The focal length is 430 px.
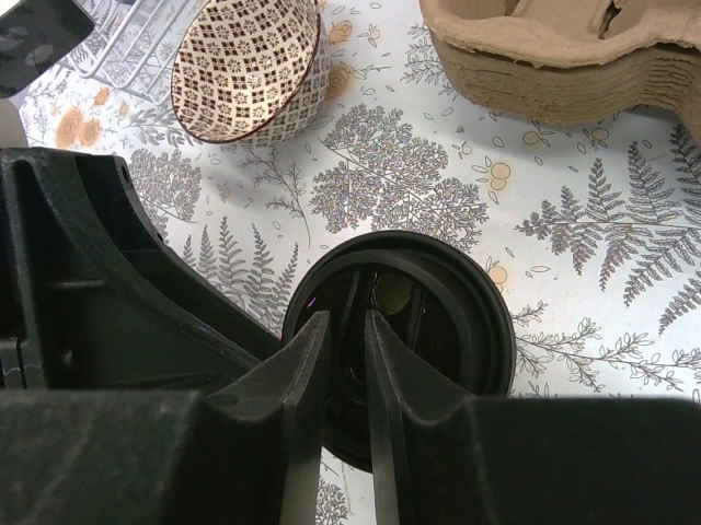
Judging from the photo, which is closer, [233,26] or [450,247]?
[450,247]

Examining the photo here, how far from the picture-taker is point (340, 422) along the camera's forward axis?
149 mm

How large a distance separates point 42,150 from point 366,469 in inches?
5.42

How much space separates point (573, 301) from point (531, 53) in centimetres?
12.2

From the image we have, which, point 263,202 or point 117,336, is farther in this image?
point 263,202

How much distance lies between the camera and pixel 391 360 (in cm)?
9.8

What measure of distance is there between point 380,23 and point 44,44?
0.220 meters

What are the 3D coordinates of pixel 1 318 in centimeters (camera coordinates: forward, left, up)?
(12.4, 10.2, -1.5)

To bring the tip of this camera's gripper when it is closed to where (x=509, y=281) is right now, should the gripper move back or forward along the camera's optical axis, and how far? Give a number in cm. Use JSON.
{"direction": "forward", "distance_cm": 8.2}

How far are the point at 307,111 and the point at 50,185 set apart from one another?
17.9 centimetres

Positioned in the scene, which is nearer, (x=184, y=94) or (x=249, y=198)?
(x=184, y=94)

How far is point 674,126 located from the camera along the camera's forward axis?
0.210 m

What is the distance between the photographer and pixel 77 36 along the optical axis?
0.504ft

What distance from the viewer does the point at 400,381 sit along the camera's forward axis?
0.086m

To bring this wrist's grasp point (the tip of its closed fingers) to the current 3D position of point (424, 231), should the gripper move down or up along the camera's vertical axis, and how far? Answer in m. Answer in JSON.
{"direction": "up", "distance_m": 0.041}

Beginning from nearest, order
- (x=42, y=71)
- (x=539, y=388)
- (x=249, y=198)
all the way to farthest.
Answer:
(x=42, y=71)
(x=539, y=388)
(x=249, y=198)

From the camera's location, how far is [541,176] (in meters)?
0.234

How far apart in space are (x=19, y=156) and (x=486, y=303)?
0.458 ft

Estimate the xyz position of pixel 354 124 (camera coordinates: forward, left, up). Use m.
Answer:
(0.293, -0.002, 0.098)

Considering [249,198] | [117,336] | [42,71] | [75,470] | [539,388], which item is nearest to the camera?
[75,470]

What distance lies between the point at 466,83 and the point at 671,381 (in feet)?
0.543

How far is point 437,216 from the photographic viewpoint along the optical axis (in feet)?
0.839

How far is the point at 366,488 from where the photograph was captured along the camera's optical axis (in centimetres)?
24.6

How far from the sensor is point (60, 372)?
12.6 centimetres

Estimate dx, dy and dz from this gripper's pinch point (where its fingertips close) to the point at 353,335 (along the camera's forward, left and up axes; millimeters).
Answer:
(2, -2, -5)

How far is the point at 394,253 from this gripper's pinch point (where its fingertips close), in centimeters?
2.9

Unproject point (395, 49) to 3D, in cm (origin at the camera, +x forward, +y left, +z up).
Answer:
(29.0, -3.0, 14.7)
